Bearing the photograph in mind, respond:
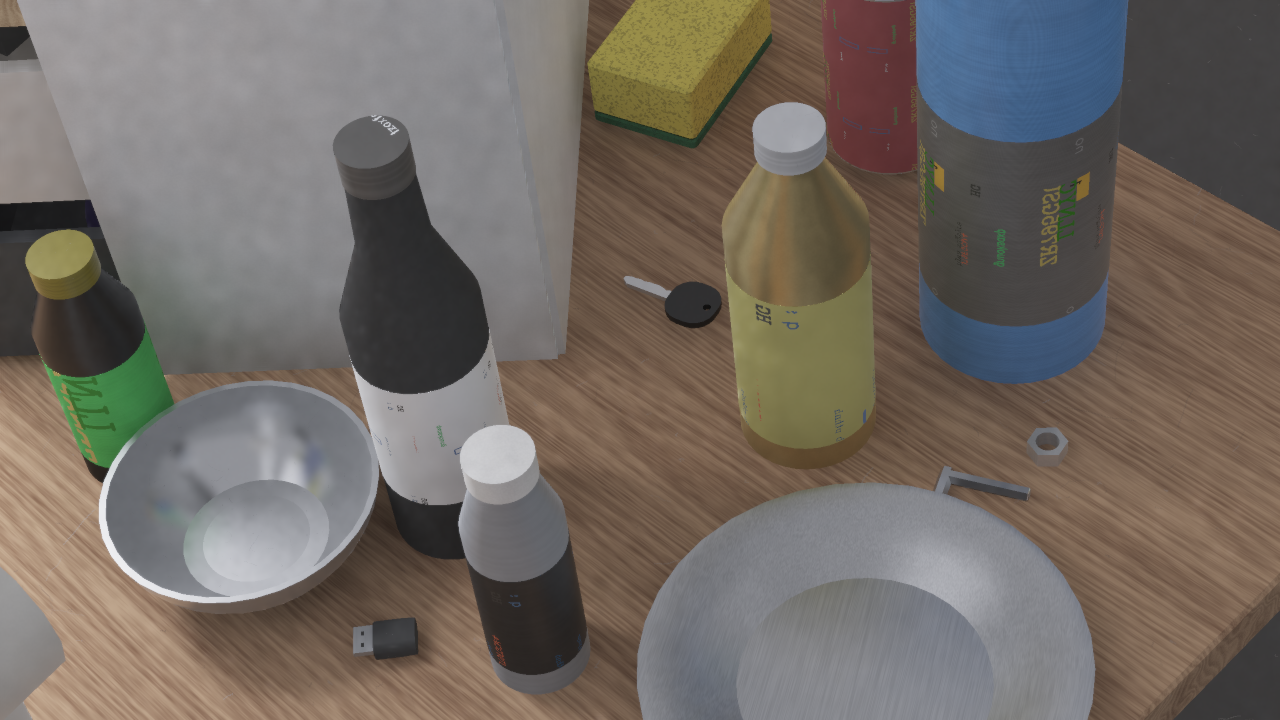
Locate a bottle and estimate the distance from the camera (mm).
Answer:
(800,297), 1025 mm

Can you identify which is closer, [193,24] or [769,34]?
[193,24]

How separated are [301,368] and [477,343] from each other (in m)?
0.20

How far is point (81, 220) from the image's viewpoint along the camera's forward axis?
49.35 inches

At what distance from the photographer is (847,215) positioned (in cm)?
101.7

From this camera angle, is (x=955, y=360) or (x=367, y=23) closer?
(x=367, y=23)

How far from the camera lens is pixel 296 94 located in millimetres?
1046

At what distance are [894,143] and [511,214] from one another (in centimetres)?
22.1

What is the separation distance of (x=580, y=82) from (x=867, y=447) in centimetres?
28.7

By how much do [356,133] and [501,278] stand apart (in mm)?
194

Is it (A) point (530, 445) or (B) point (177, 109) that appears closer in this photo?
(A) point (530, 445)

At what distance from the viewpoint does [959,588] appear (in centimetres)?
105.1

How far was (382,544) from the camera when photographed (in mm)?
1106

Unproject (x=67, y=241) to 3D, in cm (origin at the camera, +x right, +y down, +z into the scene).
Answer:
(-25.1, -5.2, 106.3)

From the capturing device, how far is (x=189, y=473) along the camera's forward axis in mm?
1126

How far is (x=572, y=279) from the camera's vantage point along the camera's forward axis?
120.5 cm

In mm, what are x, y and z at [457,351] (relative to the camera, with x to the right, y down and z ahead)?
(-75, -4, 1002)

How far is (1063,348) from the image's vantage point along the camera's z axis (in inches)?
44.14

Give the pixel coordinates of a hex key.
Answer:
[979, 484]
